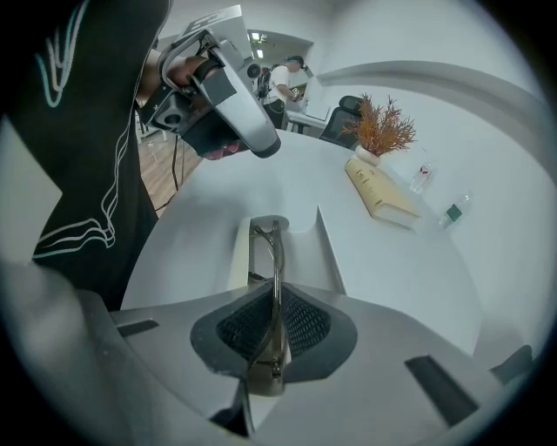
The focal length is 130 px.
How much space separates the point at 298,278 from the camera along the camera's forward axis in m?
0.132

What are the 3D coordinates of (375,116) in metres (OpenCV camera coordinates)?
(0.310, -0.329, 0.293)

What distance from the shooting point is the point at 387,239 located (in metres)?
0.213

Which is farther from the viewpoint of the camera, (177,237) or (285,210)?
(285,210)

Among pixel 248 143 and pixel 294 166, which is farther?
pixel 294 166

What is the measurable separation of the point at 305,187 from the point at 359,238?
13.9cm

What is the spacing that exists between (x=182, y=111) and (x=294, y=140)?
0.490 m

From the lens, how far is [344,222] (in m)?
0.216

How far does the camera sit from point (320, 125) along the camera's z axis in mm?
1446

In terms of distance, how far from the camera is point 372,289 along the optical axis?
142mm

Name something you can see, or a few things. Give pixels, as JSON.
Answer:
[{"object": "open glasses case", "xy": [327, 255]}]

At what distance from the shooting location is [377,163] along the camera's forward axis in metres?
0.374

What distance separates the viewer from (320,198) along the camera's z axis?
0.811ft

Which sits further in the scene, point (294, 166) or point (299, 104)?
point (299, 104)

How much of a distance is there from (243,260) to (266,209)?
96 millimetres

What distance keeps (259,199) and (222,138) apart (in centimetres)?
11.0

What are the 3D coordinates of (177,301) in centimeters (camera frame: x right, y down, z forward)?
(-9.2, 7.5, 9.2)

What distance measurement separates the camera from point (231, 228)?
160 millimetres
